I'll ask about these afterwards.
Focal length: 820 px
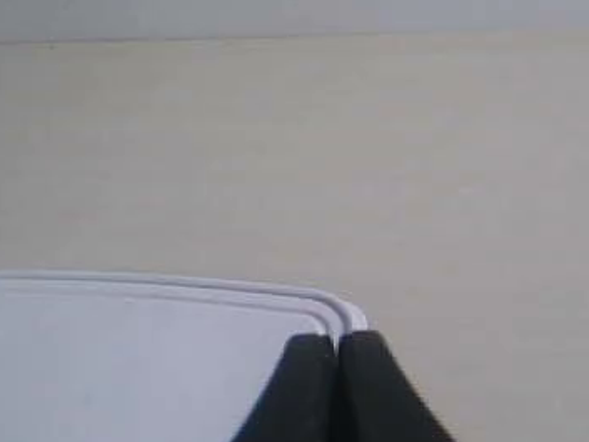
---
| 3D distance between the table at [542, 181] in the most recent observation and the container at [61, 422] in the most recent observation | 32 centimetres |
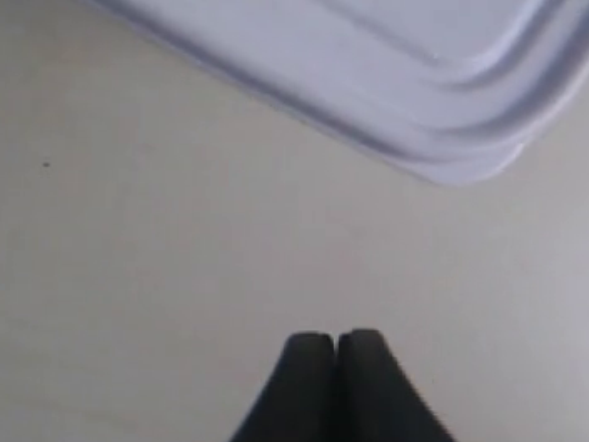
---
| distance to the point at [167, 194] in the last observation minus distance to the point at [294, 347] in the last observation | 7 centimetres |
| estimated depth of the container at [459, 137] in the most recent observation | 13 centimetres |
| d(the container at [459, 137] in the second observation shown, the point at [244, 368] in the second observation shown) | 9 centimetres |
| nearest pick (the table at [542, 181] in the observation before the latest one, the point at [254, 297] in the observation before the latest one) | the point at [254, 297] in the observation before the latest one |
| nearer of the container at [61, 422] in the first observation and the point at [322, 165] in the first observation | the container at [61, 422] in the first observation |
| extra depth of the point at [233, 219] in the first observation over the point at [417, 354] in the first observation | 11 centimetres |
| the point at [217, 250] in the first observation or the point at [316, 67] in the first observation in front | the point at [217, 250] in the first observation |
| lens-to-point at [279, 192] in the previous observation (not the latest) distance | 52 centimetres |
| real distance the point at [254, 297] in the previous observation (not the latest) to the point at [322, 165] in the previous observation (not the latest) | 21 centimetres |
